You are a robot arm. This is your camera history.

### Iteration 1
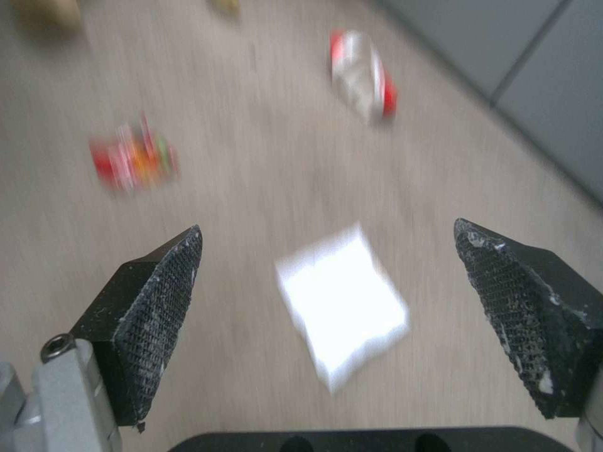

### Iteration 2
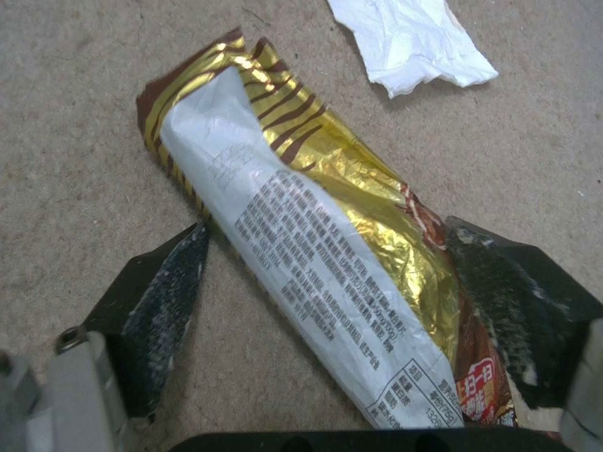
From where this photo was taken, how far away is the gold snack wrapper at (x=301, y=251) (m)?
0.110 m

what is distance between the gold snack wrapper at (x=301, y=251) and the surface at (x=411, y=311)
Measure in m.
0.043 m

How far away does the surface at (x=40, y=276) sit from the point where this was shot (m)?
0.106 m

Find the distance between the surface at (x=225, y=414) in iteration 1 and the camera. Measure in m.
0.257 m

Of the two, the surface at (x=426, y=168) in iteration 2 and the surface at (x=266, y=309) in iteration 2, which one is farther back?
The surface at (x=426, y=168) in iteration 2

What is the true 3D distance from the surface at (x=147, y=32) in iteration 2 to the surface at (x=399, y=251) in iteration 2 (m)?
0.141 m

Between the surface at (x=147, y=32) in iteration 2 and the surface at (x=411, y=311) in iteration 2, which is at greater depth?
The surface at (x=147, y=32) in iteration 2

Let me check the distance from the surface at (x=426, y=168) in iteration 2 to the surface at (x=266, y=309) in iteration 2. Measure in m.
0.120 m

